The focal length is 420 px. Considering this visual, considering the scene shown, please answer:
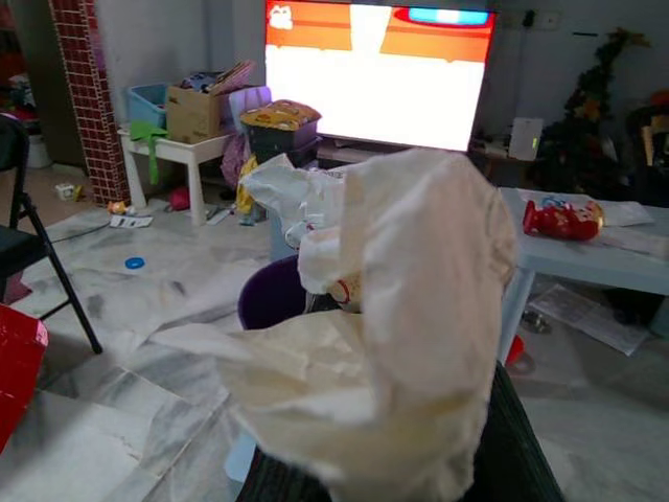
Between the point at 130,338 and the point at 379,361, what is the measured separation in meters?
1.45

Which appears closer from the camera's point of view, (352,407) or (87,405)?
(352,407)

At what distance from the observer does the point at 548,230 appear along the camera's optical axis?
1083 mm

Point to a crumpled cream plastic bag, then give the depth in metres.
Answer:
(388, 315), 0.065 metres

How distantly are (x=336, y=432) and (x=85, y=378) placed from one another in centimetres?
136.0

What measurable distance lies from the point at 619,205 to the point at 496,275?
1449mm

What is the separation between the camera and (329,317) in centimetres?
7.7

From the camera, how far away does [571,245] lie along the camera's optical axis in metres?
1.06

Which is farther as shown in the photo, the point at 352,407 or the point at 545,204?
the point at 545,204

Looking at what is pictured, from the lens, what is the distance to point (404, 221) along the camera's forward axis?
0.246 ft

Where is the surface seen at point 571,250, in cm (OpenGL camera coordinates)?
(58.4, -2.0, -103.4)

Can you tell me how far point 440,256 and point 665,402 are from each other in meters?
1.53

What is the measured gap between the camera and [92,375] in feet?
3.89

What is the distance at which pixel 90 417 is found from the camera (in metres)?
1.06

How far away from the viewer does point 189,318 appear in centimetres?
142.4

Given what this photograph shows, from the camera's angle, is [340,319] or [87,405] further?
[87,405]

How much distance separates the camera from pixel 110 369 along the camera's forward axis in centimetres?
120.7

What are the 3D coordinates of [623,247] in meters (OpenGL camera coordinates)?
(0.733, -0.013, -1.063)
